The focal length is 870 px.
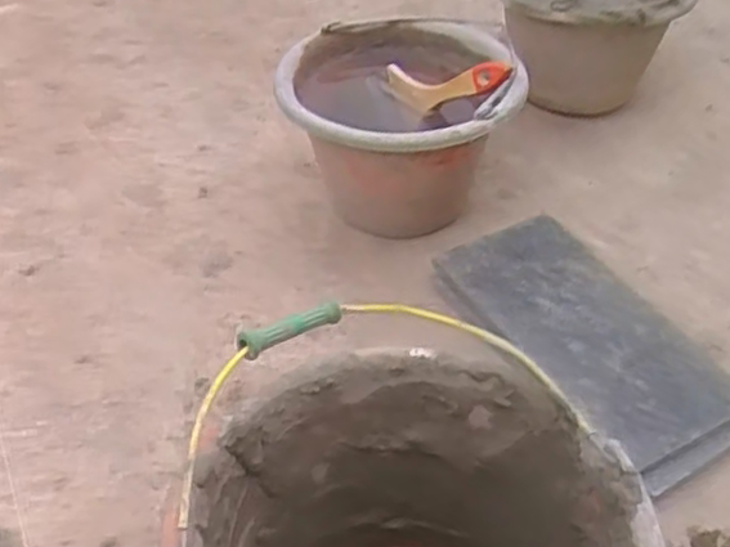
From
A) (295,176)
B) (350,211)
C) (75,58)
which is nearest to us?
(350,211)

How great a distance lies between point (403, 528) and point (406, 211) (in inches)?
14.86

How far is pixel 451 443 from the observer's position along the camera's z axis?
60.1cm

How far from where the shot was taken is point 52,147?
1076 mm

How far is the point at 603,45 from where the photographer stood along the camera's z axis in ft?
3.35

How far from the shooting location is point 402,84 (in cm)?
94.7

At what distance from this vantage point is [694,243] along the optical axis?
956mm

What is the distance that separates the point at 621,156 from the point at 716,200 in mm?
124

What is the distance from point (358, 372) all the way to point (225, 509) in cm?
12.2

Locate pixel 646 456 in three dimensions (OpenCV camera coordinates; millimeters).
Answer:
(235, 152, 728)

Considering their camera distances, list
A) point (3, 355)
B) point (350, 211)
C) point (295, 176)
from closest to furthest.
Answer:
point (3, 355), point (350, 211), point (295, 176)

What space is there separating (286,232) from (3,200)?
0.34 meters

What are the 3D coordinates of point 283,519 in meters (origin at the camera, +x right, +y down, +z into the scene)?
(-0.056, 0.169, 0.600)

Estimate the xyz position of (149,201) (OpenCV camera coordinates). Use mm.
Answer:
(-247, -83, 999)

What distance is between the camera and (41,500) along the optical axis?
0.71 meters

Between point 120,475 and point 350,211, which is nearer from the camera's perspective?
point 120,475

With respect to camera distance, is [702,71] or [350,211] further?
[702,71]

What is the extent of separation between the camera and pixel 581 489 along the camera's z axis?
21.09 inches

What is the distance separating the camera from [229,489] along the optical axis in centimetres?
53.6

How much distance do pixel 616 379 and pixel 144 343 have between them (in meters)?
0.45

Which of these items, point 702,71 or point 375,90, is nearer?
point 375,90

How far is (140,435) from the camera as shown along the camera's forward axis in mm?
761

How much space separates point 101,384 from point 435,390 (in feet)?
1.21
